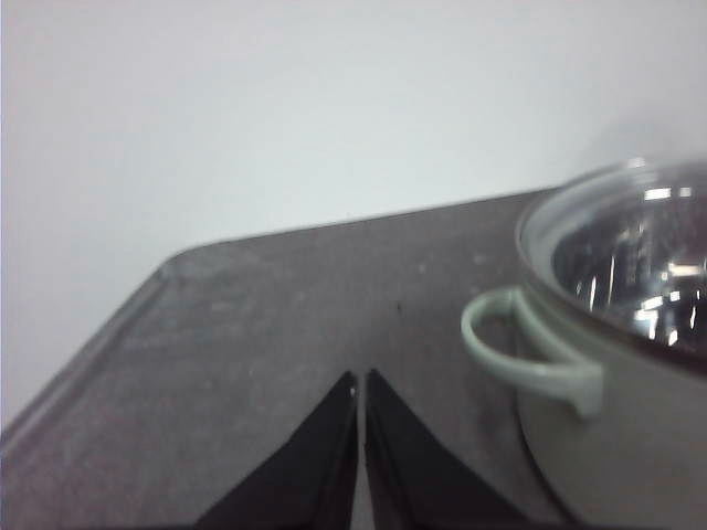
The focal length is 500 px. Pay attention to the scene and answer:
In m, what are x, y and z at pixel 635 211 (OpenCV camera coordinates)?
(0.172, -0.034, 0.323)

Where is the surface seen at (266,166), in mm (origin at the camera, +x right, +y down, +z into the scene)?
(-151, -147, 750)

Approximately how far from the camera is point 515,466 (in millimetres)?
313

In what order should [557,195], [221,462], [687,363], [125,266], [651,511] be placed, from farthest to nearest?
[125,266] > [221,462] > [557,195] > [651,511] > [687,363]

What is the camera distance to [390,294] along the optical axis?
1.786ft

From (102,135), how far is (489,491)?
0.80m

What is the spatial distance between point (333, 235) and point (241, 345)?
27.9 cm

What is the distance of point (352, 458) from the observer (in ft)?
0.34

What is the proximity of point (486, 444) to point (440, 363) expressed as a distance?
0.312ft

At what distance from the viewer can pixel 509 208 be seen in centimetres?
71.0

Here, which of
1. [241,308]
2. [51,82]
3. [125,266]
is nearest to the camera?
[241,308]

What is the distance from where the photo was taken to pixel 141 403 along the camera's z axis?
1.463 feet

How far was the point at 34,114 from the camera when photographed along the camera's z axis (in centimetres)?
71.7

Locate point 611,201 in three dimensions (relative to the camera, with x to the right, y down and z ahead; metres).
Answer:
(0.154, -0.040, 0.319)

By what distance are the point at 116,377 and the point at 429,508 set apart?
500 millimetres

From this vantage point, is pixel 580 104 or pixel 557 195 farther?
pixel 580 104

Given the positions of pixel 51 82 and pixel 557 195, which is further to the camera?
pixel 51 82

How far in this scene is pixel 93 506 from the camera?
0.35 m

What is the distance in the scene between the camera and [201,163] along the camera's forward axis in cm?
74.9

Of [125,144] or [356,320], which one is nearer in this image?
[356,320]

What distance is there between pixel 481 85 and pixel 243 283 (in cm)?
42.2

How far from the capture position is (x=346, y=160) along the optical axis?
2.448 ft

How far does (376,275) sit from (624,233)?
0.32 m
